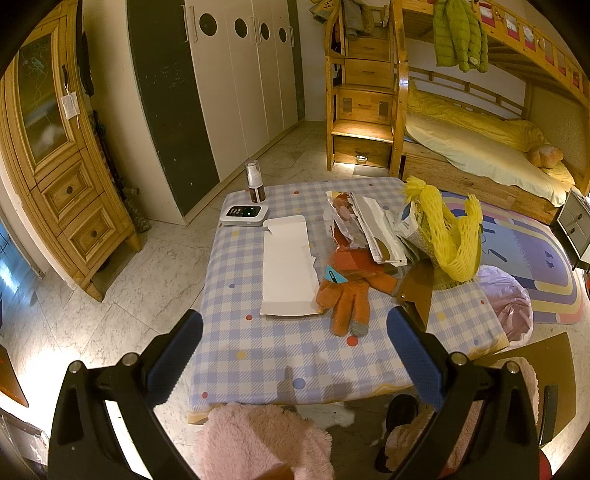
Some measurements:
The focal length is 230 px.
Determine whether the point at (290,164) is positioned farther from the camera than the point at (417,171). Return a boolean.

true

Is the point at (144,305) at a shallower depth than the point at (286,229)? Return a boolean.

false

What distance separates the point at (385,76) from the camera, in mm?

about 1389 millimeters

